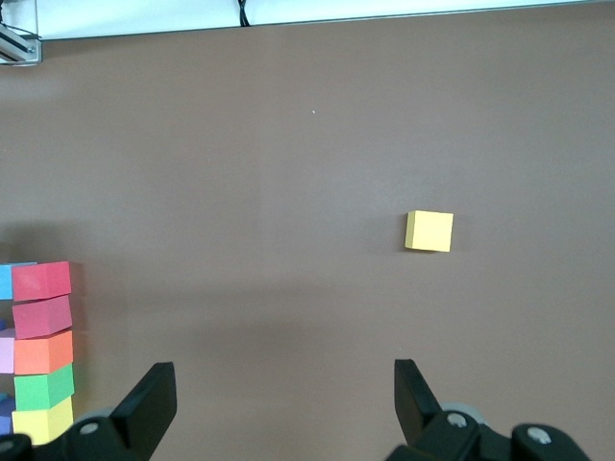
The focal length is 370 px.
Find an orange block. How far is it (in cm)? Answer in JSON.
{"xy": [41, 355], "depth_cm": 63.5}
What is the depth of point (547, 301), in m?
0.646
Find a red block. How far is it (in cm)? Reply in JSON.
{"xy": [41, 280], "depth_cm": 63.1}
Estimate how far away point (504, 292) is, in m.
0.650
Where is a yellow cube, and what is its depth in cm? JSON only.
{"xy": [430, 228], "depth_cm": 60.1}
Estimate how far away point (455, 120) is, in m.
0.653
